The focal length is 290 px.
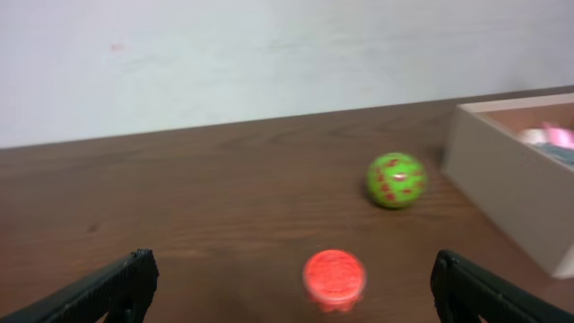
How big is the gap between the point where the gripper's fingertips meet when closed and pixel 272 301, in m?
0.20

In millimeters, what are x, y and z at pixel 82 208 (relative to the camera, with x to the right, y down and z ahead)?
(-282, 64, 395)

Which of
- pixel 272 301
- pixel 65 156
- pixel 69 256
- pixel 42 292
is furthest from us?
pixel 65 156

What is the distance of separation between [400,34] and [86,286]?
24.18 inches

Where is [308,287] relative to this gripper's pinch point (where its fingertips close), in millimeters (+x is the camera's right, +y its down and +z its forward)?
(18, 77, 161)

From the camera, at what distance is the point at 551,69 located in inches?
25.63

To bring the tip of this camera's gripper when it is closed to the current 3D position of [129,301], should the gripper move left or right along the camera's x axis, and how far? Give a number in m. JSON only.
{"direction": "left", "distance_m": 0.044}

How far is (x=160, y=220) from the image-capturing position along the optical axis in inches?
14.44

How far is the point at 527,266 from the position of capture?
0.925 ft

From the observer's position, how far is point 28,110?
530 mm

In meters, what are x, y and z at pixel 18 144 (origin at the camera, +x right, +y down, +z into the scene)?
(-0.528, -0.034, 0.562)

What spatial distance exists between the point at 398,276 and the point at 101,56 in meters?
0.56

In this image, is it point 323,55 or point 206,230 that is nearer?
point 206,230

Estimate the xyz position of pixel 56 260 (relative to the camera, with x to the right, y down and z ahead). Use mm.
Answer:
(-259, 110, 321)

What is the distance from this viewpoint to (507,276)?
0.27 m

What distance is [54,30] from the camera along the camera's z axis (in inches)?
18.40

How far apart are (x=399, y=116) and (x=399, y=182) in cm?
31.5

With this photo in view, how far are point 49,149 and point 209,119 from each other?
0.31 m

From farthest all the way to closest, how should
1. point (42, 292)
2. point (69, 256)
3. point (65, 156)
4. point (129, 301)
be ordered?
point (65, 156) → point (69, 256) → point (42, 292) → point (129, 301)

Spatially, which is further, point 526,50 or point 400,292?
point 526,50

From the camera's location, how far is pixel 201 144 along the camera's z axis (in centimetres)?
53.4

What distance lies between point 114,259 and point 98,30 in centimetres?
38.2

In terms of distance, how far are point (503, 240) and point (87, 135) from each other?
0.69 m

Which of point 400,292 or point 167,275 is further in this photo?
point 167,275

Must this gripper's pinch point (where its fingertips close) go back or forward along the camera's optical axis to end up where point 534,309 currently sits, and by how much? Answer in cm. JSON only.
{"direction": "back", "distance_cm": 3.6}

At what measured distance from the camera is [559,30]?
1.973ft

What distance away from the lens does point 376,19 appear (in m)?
0.53
